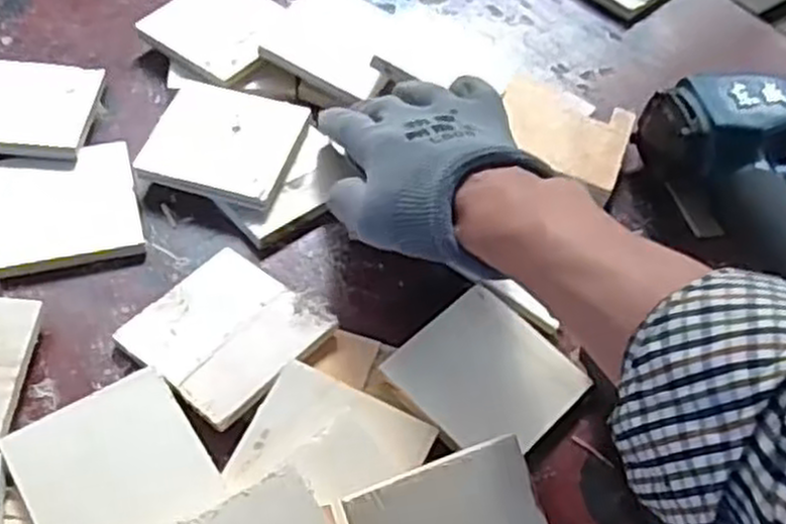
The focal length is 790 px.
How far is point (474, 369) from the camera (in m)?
0.438
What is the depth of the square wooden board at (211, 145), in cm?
52.7
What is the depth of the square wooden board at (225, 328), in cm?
45.6
